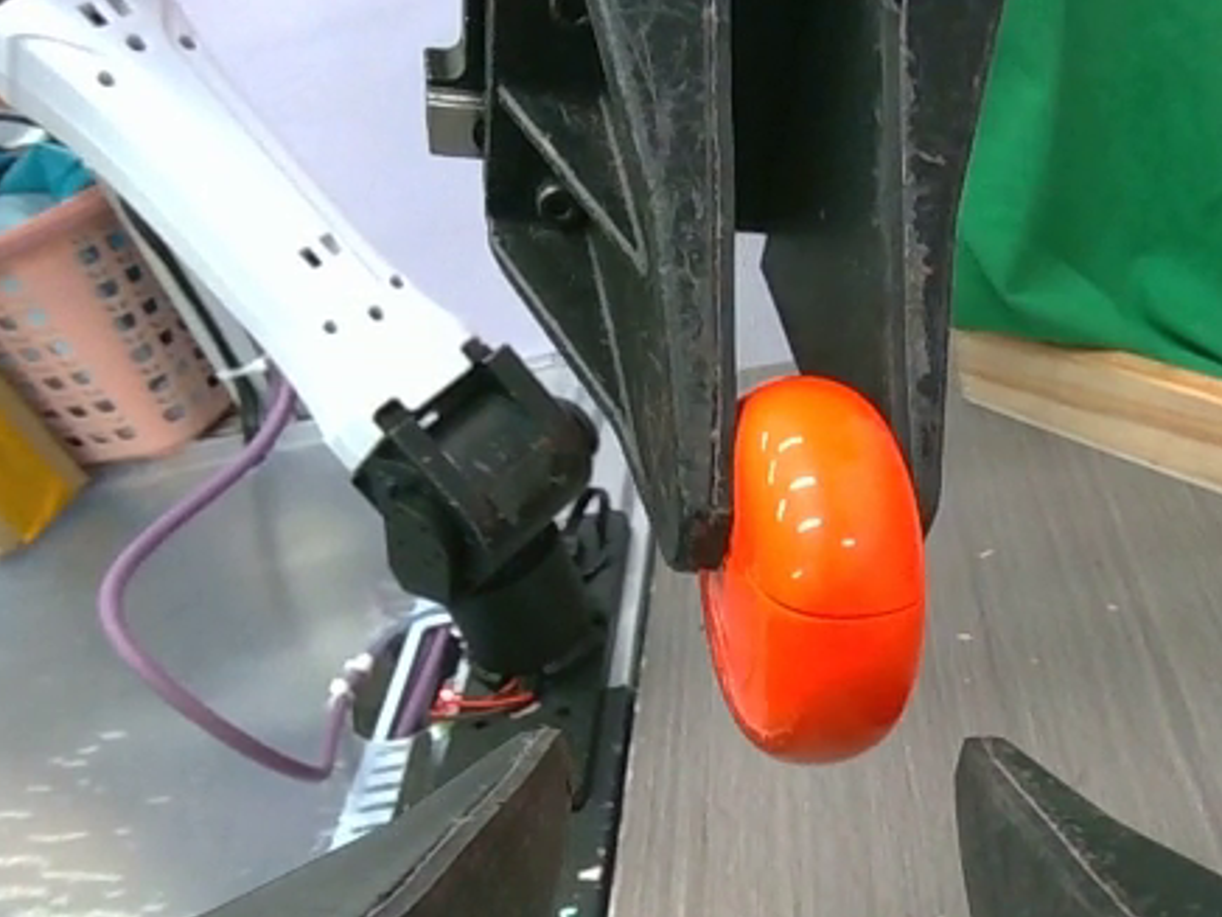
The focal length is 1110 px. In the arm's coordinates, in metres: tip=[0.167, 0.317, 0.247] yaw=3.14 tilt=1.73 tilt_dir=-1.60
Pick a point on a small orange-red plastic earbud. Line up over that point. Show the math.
Small orange-red plastic earbud: pixel (819, 590)
Going straight down, the gripper lands at: (759, 755)
Offset right in the image ≈ 0.013 m
Offset up in the image ≈ -0.007 m, ignoring height (the point only appears above the landing spot because of the viewpoint)
Image right, in the arm's axes = (cos(yaw), sin(yaw)) = (cos(3.14), sin(3.14)) = (-1.000, 0.002)
Image up, in the arm's axes = (-sin(yaw), cos(yaw)) = (-0.002, -1.000)
Move = offset right × image right + offset up × image up = 0.013 × (-1.000, 0.002) + (-0.007) × (-0.002, -1.000) = (-0.013, 0.007) m
Target = tip + move = (0.167, 0.317) + (-0.013, 0.007) = (0.154, 0.324) m
Distance to move = √((-0.013)² + 0.007²) = 0.015 m
Lined up already (within 0.02 m)? 0.015 < 0.02, so yes
